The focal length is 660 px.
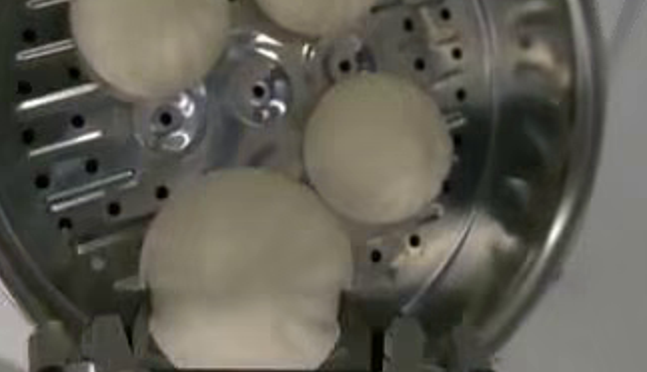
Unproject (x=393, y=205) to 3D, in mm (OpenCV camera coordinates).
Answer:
(32, 9, 326)

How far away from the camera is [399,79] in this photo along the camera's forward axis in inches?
13.20

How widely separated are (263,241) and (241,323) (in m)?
0.030

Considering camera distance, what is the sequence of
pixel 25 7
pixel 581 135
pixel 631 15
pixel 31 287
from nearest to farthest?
pixel 31 287 < pixel 25 7 < pixel 581 135 < pixel 631 15

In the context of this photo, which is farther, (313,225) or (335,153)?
(335,153)

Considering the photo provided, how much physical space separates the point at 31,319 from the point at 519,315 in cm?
20.9

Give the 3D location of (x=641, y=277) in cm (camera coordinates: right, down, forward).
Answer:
(24.9, 7.1, 57.3)

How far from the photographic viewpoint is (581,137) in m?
0.326

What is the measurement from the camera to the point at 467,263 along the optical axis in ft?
1.153

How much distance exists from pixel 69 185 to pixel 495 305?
0.206 metres

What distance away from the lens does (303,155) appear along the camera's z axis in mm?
343

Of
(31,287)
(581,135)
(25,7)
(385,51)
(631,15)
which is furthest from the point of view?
(631,15)

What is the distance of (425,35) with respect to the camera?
369mm

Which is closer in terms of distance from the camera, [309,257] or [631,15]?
[309,257]

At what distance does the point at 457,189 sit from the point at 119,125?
0.183m

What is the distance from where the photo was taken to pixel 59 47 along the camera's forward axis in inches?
11.60

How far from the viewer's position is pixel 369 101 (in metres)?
0.323

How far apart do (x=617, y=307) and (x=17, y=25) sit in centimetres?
49.3

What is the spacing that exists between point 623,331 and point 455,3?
33.2 cm

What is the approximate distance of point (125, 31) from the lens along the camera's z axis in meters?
0.269

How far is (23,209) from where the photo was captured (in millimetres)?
283

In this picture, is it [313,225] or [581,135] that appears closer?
[313,225]

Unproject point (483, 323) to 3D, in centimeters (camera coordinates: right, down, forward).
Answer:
(7.0, 6.1, 31.2)
